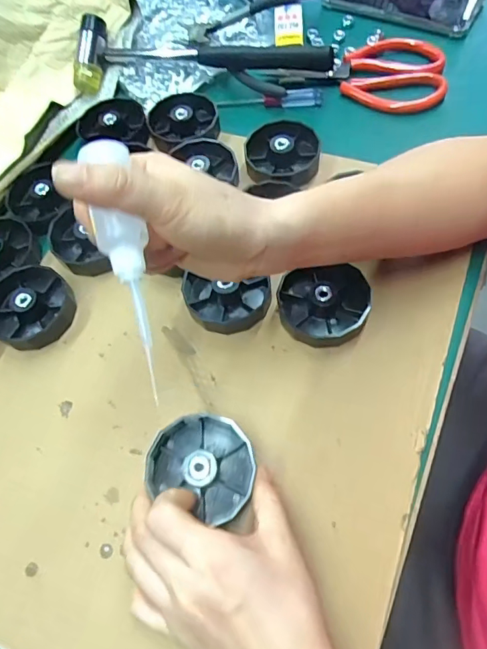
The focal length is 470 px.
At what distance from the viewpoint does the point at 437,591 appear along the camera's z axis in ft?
1.31

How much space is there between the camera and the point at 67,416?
1.128ft

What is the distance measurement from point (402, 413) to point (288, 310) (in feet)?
0.36

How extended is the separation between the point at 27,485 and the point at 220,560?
0.16 metres

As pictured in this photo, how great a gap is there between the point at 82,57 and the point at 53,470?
40.2 cm

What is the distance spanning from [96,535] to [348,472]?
171mm

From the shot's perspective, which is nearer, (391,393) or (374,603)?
(374,603)

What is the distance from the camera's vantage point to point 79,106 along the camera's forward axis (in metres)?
0.47

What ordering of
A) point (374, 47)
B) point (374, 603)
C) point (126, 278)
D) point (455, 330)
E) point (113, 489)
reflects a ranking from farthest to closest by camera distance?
1. point (374, 47)
2. point (455, 330)
3. point (113, 489)
4. point (374, 603)
5. point (126, 278)

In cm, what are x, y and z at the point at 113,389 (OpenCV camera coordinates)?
(-9.8, 4.9, 35.1)

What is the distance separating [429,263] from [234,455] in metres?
0.21

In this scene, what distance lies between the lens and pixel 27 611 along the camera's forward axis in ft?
0.95

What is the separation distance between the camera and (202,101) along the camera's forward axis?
0.45 m

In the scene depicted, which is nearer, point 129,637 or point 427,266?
point 129,637

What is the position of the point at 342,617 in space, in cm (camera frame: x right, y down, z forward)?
(5.7, 16.9, 26.8)

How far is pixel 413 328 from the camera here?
0.35 meters

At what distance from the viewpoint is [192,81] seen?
47.1 centimetres

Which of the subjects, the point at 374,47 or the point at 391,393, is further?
the point at 374,47

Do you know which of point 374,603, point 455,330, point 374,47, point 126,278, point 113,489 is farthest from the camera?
point 374,47

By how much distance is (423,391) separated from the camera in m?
0.33

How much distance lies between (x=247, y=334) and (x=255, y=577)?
0.17m

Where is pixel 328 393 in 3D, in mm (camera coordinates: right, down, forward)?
(60, 49, 333)

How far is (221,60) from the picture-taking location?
0.45 meters
